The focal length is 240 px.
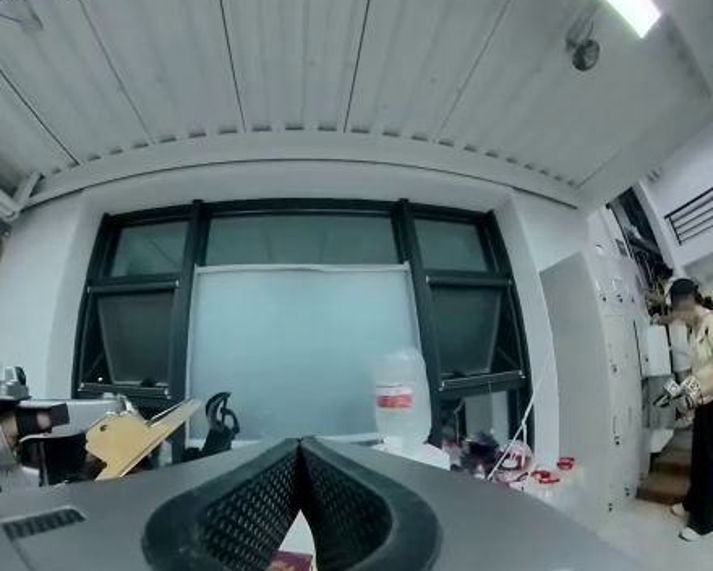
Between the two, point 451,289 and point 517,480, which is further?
point 451,289

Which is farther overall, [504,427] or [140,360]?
[504,427]

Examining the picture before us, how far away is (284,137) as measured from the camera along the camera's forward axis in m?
1.568

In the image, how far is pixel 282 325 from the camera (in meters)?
1.542

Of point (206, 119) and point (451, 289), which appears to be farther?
point (451, 289)

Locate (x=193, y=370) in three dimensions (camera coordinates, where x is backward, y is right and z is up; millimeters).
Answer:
(-1299, -1039, -538)

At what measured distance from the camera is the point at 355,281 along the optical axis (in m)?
1.772

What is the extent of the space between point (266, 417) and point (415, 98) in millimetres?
2283

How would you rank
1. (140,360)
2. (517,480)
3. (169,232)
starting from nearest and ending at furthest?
(517,480), (140,360), (169,232)

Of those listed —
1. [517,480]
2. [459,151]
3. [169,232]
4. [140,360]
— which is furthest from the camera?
[459,151]

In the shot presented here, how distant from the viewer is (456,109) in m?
1.554

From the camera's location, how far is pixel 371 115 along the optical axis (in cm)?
157.8

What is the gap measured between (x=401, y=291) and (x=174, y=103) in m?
2.011

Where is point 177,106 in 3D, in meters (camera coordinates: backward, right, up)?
(-1.156, -1.072, 1.202)

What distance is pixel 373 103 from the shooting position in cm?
147.9

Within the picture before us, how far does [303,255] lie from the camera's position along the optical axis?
1.844 meters

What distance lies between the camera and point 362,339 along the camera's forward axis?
164.2 centimetres

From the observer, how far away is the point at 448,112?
1.582 m

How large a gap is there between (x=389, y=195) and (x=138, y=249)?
83.40 inches

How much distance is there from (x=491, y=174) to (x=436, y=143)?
0.552 meters

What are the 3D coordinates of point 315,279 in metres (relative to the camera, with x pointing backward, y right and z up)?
(-1.702, -0.285, 0.042)

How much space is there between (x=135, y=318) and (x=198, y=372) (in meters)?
0.672

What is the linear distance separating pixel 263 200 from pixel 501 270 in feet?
6.810
